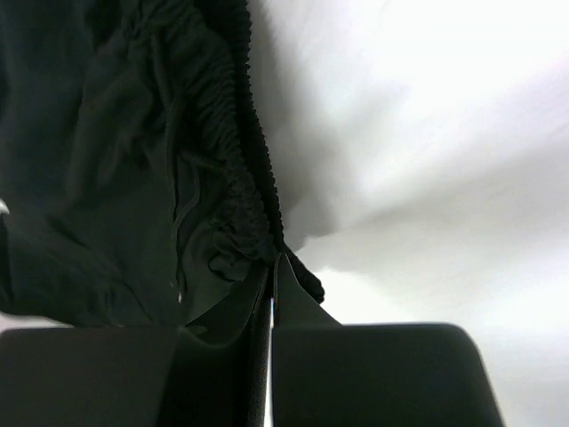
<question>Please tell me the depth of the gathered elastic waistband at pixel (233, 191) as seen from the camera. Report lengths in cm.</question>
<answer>17.1 cm</answer>
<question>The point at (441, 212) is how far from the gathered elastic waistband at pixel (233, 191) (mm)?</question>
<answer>95 mm</answer>
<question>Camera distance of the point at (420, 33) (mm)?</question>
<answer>120 mm</answer>
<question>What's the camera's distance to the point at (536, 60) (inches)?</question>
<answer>4.2 in</answer>
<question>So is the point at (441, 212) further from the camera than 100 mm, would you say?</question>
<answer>yes</answer>
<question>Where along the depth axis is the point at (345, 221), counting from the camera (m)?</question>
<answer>0.180 m</answer>
